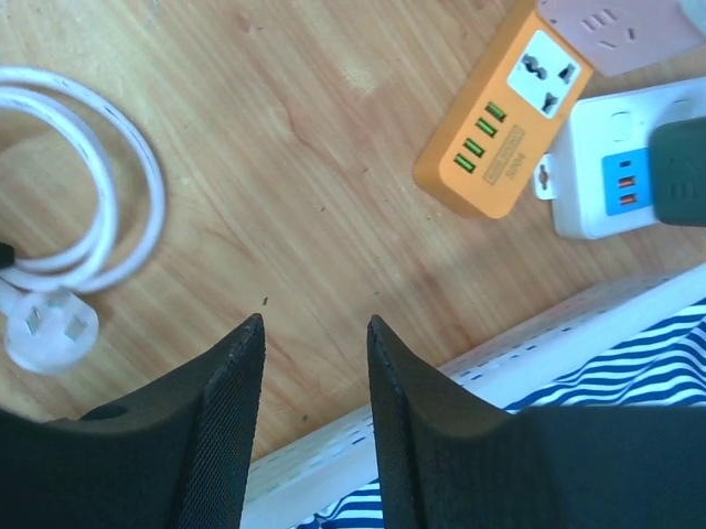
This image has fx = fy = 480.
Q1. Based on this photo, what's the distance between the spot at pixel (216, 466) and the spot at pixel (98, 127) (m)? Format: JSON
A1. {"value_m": 0.198}

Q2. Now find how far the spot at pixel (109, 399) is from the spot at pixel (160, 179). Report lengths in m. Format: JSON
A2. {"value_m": 0.117}

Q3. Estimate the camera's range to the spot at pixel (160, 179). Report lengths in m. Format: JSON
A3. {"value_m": 0.232}

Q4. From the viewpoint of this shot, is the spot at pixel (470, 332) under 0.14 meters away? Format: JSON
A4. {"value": false}

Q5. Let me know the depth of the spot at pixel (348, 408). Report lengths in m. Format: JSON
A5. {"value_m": 0.278}

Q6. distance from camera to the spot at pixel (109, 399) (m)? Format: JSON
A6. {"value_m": 0.240}

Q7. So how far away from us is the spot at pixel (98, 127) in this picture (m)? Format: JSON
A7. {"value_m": 0.223}

